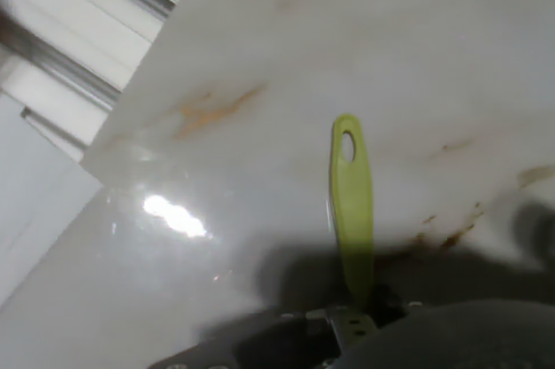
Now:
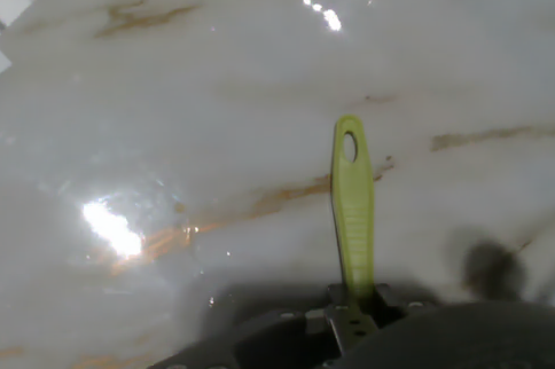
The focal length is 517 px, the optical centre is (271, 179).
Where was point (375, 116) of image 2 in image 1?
[453, 165]
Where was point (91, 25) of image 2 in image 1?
[166, 128]
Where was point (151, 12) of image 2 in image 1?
[220, 103]
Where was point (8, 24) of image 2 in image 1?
[89, 143]
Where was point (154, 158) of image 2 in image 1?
[247, 248]
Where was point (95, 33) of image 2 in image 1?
[171, 135]
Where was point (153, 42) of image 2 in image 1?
[226, 133]
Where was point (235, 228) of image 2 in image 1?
hidden
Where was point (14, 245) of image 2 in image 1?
[136, 356]
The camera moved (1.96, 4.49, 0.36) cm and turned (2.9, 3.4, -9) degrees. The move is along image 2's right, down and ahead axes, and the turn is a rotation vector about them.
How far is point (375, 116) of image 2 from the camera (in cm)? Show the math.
In image 1: (453, 165)
Lens distortion: small
Without the rotation = (453, 165) rotated by (-2.9, -3.4, 9) degrees = (417, 217)
Disparity in y = 217 − 116 = 101 px
Pixels from centre = 217 − 179 = 38 px
Depth = (focal length × move down − pixels from centre × move ahead) ÷ disparity = (517 × 4.49 − 38 × 0.36) ÷ 101 = (2321.33 − 13.68) ÷ 101 = 2307.65 ÷ 101 = 22.8 cm
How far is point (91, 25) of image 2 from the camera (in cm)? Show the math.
In image 1: (166, 128)
Lens distortion: small
Without the rotation = (166, 128) rotated by (-2.9, -3.4, 9) degrees = (142, 135)
Disparity in y = 135 − 25 = 110 px
Pixels from centre = 135 − 179 = -44 px
Depth = (focal length × move down − pixels from centre × move ahead) ÷ disparity = (517 × 4.49 − (-44) × 0.36) ÷ 110 = (2321.33 − (-15.84)) ÷ 110 = 2337.17 ÷ 110 = 21.2 cm
